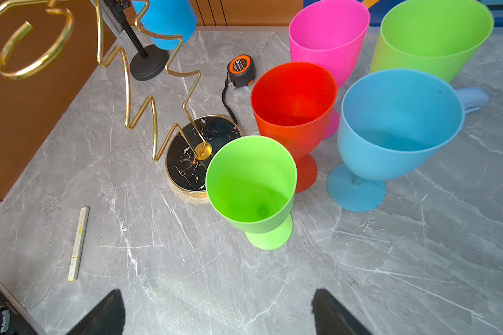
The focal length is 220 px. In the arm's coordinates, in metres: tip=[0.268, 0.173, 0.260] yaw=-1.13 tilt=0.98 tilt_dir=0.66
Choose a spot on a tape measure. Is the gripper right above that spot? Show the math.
Tape measure: pixel (240, 78)
Spot straight below the gripper: (275, 301)
Error right in the picture ≈ -0.027 m
Error up in the picture ≈ 0.372 m
Picture right, in the arm's axes = (cos(yaw), sin(yaw)) = (cos(-1.13), sin(-1.13)) = (0.427, -0.904)
Picture up, in the arm's axes = (-sin(yaw), cos(yaw)) = (0.904, 0.427)
Move = error right * picture right + error up * picture up = -0.027 * (0.427, -0.904) + 0.372 * (0.904, 0.427) = (0.325, 0.183) m
Goal = tip + move = (0.268, 0.173) + (0.325, 0.183) = (0.593, 0.356) m
Length of the move = sqrt(0.325^2 + 0.183^2) = 0.373 m
Lined up (within 0.02 m)? 0.373 >= 0.02, so no
